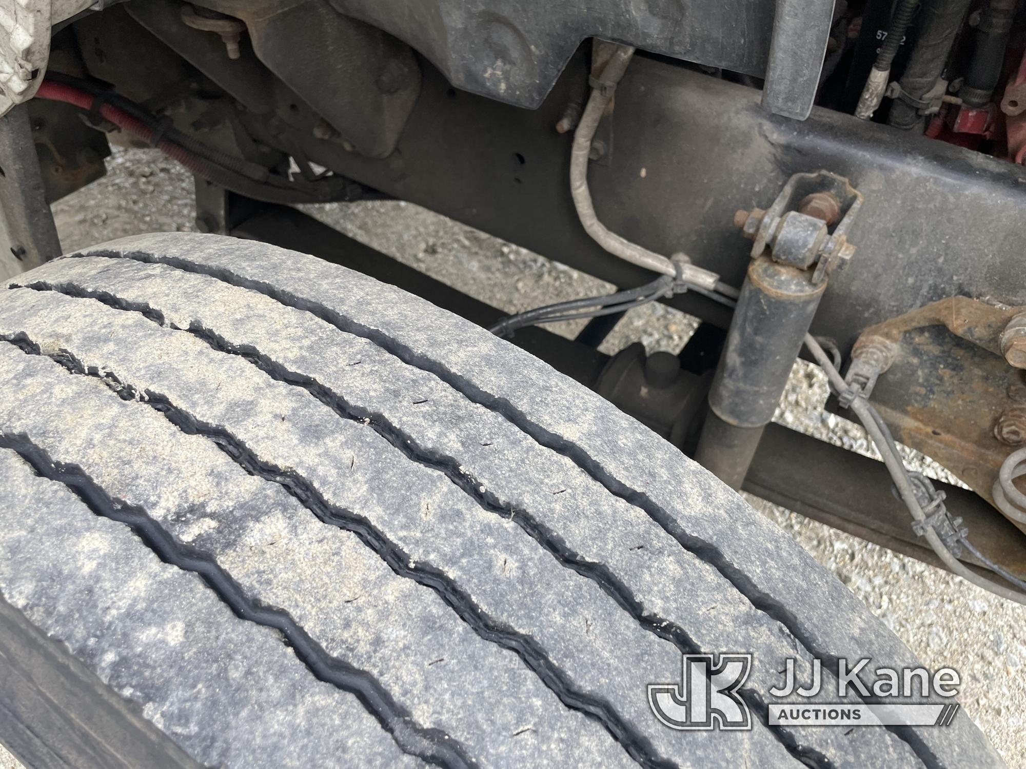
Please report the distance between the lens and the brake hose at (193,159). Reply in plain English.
Looks like 1.66 meters.
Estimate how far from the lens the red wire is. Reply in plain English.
The red wire sits about 1.59 meters away.
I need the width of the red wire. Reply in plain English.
Maybe 0.02 meters.
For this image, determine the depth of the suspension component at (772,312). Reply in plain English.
The camera is 1.24 meters from the suspension component at (772,312).
